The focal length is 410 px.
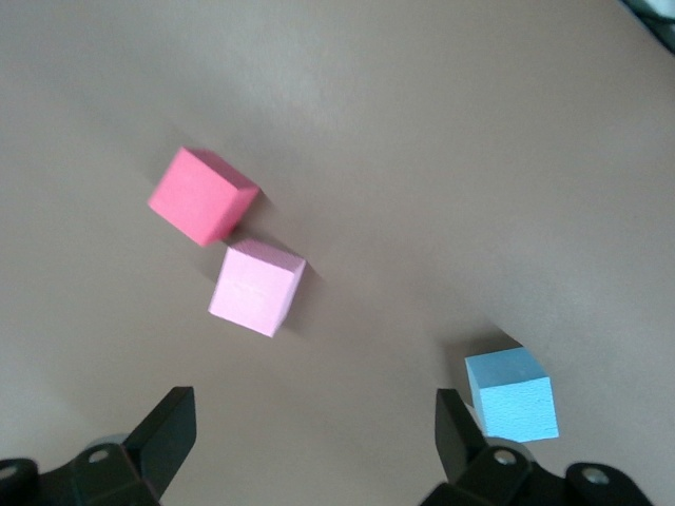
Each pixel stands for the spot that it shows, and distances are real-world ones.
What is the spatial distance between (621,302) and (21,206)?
1.991ft

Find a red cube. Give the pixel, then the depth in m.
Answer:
[201, 196], 0.341 m

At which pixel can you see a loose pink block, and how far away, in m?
[256, 287], 0.352 m

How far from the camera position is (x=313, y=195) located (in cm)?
39.1

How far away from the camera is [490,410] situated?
355mm

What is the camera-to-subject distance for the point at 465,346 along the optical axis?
0.409 meters

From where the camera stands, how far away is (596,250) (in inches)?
14.91

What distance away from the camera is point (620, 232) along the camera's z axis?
0.374 metres

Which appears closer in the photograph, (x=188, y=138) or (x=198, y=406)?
(x=188, y=138)

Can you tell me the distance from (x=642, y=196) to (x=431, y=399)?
276 millimetres

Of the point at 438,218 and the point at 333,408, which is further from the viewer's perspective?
the point at 333,408

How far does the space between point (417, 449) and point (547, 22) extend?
0.428 m

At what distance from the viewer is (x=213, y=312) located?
1.183 ft

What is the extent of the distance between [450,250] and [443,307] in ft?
0.188

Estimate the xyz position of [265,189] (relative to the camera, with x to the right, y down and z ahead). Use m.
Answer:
(-0.073, -0.066, 0.394)

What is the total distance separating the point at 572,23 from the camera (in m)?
0.344

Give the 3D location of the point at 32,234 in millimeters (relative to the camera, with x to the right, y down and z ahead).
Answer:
(-324, -24, 425)

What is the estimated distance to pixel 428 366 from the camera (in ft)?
1.366

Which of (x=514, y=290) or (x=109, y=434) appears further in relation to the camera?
(x=109, y=434)
